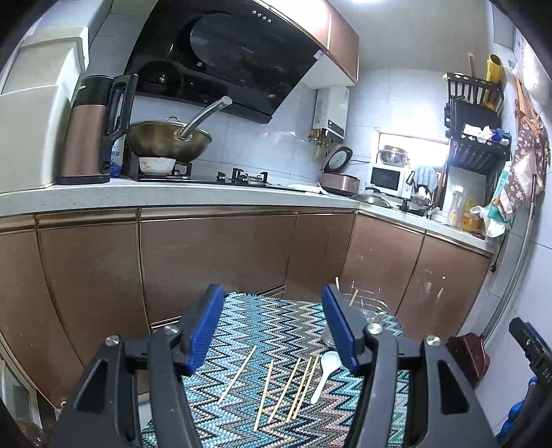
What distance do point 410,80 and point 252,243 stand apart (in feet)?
6.458

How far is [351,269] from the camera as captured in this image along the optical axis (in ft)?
4.182

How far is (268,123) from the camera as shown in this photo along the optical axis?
125.2cm

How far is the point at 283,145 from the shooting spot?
4.594 ft

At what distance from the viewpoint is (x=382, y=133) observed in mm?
1580

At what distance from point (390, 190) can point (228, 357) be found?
163.4 cm

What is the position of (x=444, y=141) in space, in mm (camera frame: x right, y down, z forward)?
(1379, -729, 1167)

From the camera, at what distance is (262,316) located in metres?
0.574

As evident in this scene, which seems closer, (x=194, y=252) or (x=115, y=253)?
(x=115, y=253)

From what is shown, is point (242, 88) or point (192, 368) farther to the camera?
point (242, 88)

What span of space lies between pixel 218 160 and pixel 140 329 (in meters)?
0.923

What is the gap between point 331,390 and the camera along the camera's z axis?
33.8 centimetres

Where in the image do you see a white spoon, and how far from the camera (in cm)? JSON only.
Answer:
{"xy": [324, 374], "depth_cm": 37.7}

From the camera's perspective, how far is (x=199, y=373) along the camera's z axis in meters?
0.342

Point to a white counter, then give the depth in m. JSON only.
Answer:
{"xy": [172, 195], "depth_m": 0.436}

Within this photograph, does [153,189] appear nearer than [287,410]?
No

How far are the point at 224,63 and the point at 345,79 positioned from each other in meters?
0.886

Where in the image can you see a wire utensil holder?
(365, 303)

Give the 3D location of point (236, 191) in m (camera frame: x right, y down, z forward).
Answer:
(-0.100, -0.109, 0.563)

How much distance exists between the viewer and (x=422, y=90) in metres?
1.175

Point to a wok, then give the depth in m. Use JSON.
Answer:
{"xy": [169, 141], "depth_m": 0.532}

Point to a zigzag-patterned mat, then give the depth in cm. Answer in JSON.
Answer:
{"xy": [262, 320], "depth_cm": 55.8}
